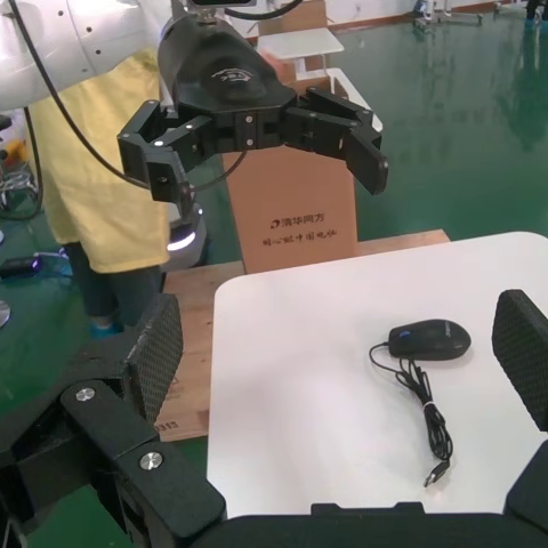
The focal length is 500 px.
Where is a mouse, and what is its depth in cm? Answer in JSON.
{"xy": [433, 339], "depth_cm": 54.7}
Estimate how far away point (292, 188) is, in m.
1.183
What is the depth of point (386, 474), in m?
0.446
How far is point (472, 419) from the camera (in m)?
0.482
